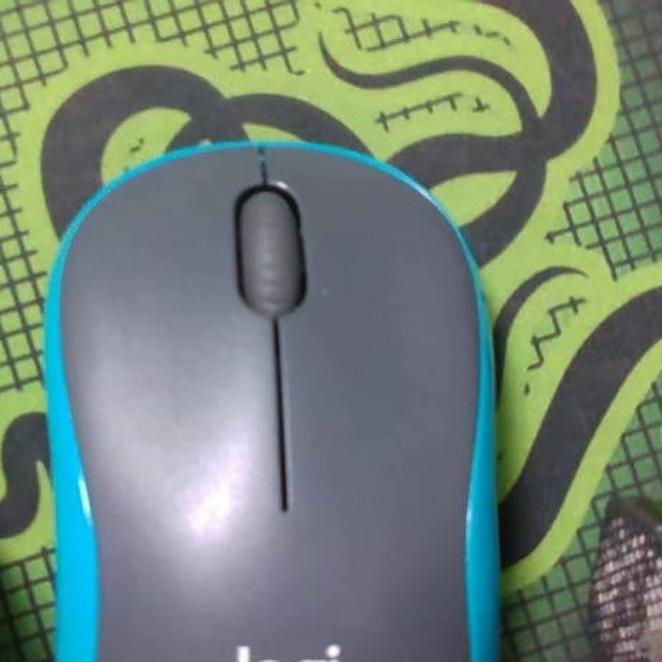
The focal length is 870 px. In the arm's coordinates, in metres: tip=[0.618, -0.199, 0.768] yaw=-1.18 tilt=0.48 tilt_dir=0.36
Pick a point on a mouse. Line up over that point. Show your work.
Mouse: at (273, 432)
Going straight down, the gripper lands at: (249, 564)
Offset right in the image ≈ 0.001 m
Offset up in the image ≈ 0.018 m
Image right, in the arm's axes = (cos(yaw), sin(yaw)) = (cos(-1.18), sin(-1.18)) = (0.381, -0.925)
Image up, in the arm's axes = (-sin(yaw), cos(yaw)) = (0.925, 0.381)
Move = offset right * image right + offset up * image up = 0.001 * (0.381, -0.925) + 0.018 * (0.925, 0.381) = (0.017, 0.006) m
Goal = tip + move = (0.618, -0.199) + (0.017, 0.006) = (0.635, -0.193) m
Distance to move = sqrt(0.017^2 + 0.006^2) = 0.018 m
Lined up before the move (within 0.02 m)? 0.018 < 0.02, so yes
